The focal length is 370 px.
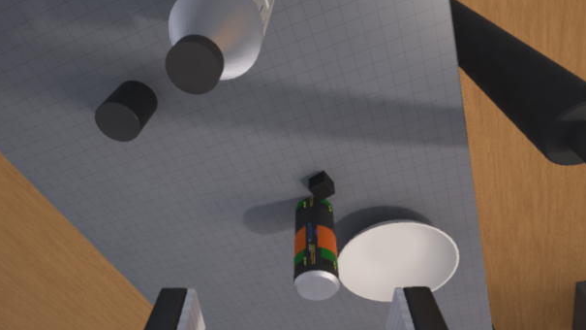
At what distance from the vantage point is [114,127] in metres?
0.39

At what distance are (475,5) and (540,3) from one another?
0.21m

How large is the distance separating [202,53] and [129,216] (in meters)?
0.42

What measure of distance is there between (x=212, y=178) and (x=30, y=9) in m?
0.27

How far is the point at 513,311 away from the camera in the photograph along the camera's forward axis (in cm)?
222.8

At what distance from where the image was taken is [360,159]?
0.47 m

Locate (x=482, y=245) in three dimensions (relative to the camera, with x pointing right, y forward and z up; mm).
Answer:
(983, 1904, -414)

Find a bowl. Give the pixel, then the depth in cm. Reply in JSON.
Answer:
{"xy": [396, 258], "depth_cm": 57.8}

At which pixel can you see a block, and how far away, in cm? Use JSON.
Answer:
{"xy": [322, 185], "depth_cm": 47.0}

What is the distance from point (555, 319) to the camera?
2.27 m

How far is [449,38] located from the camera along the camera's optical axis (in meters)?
0.38

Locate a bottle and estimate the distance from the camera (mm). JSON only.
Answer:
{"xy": [215, 33], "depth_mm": 213}

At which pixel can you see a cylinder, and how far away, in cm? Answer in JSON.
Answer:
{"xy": [126, 111], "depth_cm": 37.6}

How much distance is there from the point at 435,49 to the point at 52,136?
473mm

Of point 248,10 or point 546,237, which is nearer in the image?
point 248,10

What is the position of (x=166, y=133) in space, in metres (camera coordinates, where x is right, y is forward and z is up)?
(-0.160, 0.459, 0.040)

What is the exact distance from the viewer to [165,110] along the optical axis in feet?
1.44

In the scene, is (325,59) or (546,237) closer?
(325,59)

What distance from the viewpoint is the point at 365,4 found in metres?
0.37

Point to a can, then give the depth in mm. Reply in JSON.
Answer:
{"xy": [315, 250], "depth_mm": 428}

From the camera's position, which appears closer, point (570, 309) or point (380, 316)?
point (380, 316)

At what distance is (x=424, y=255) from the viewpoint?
56.6 cm
